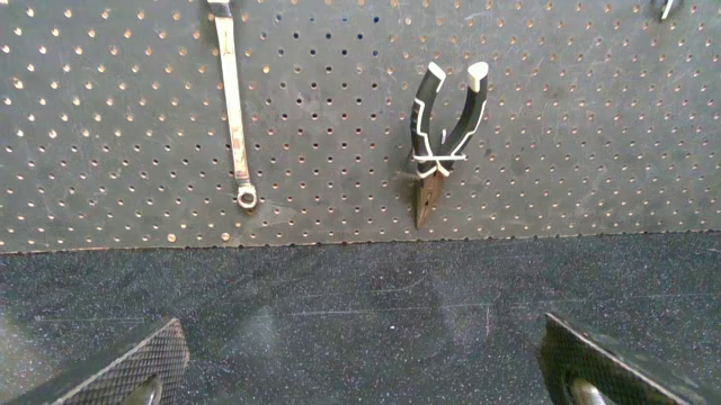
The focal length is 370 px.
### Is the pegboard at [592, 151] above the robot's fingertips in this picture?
yes

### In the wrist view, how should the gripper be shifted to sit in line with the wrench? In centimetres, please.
11.7 centimeters to the left, 0.4 centimeters up

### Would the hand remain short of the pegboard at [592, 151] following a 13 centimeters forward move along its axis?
yes

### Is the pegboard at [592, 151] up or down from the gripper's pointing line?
down

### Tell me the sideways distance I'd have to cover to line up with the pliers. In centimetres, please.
5.6 centimeters to the right

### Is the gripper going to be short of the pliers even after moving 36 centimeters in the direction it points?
no

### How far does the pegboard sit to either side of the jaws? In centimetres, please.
21.8 centimeters to the right

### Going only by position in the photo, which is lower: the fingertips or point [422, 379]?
point [422, 379]

